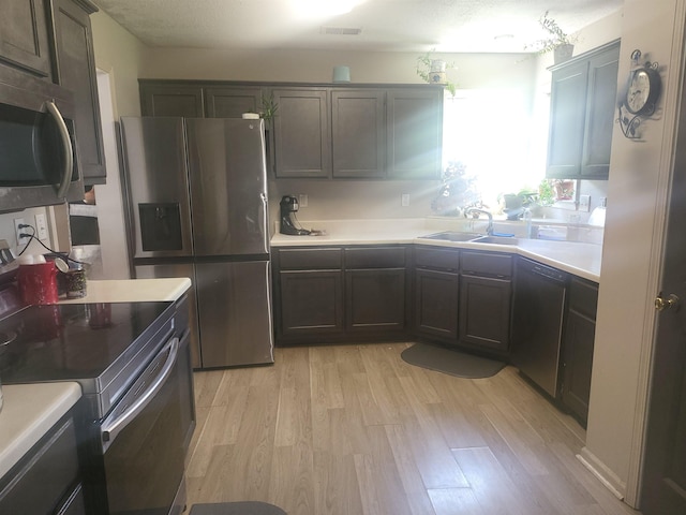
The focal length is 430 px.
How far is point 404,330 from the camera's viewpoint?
360cm

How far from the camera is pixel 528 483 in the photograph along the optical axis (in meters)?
1.96

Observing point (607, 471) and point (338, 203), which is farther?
point (338, 203)

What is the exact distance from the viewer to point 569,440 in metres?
2.27

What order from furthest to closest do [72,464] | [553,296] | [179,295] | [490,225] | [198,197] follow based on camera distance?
[490,225], [198,197], [553,296], [179,295], [72,464]

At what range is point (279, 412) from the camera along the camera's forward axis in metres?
2.59

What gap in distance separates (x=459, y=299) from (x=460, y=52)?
87.2 inches

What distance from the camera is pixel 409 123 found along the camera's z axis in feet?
11.9

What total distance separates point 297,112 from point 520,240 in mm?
2033

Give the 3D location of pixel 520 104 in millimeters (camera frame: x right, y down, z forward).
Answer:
(1626, -1400, 3984)

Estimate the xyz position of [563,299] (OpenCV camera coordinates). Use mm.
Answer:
(1233, 237, 2434)

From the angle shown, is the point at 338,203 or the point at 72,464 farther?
the point at 338,203

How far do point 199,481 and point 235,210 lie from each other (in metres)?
1.70

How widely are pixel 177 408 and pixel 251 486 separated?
567mm

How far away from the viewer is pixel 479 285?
10.3 ft

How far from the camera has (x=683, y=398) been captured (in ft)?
5.20

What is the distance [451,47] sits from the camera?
3.70 m

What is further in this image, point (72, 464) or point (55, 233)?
point (55, 233)

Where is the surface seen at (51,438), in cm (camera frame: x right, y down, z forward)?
(-61, 38, 92)

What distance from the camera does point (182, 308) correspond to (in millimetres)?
1942

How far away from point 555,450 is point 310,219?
2.60 meters

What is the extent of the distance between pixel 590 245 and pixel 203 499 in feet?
9.32

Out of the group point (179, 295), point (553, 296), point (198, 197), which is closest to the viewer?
point (179, 295)
